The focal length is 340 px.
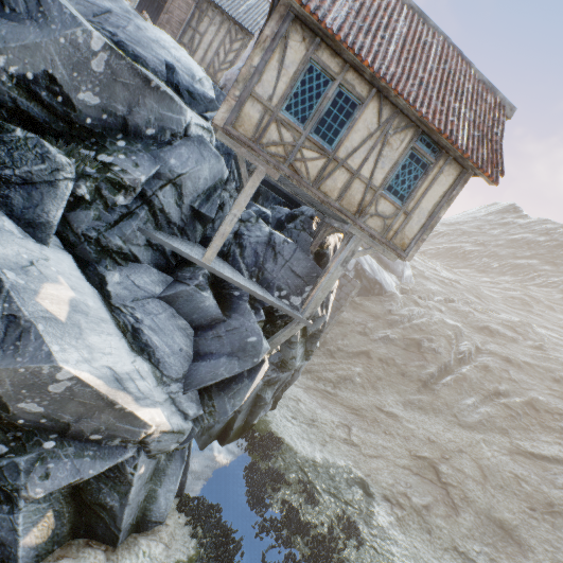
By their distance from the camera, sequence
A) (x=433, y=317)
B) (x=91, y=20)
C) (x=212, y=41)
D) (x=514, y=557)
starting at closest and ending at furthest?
(x=91, y=20), (x=514, y=557), (x=212, y=41), (x=433, y=317)

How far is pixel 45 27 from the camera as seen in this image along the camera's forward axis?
5.91m

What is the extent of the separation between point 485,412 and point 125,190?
1060 inches

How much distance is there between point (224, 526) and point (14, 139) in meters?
11.3

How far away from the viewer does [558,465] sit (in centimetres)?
2032

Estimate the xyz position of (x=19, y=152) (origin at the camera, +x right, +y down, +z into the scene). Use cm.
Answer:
(-457, -225, 616)

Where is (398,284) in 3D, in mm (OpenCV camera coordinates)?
(14929, 463, 42800)

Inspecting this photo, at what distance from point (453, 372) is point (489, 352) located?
22.2 ft

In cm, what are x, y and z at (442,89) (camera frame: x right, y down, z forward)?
(439, -520, 922)

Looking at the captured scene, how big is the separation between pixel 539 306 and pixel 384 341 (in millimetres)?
47899

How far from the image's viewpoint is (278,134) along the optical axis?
27.2 ft

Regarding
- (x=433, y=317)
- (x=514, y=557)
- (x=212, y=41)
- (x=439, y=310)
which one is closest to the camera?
(x=514, y=557)

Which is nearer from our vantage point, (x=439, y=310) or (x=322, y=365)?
(x=322, y=365)

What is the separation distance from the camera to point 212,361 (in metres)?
8.99

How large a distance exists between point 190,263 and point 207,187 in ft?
7.65

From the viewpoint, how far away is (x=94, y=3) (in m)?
8.63

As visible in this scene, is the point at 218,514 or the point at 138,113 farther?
the point at 218,514

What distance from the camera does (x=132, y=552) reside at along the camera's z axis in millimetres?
7708

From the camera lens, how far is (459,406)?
79.5 ft

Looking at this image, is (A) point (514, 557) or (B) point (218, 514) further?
(A) point (514, 557)

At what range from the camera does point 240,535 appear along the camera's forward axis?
10.5 meters

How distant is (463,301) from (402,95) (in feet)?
147

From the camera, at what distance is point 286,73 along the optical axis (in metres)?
7.97
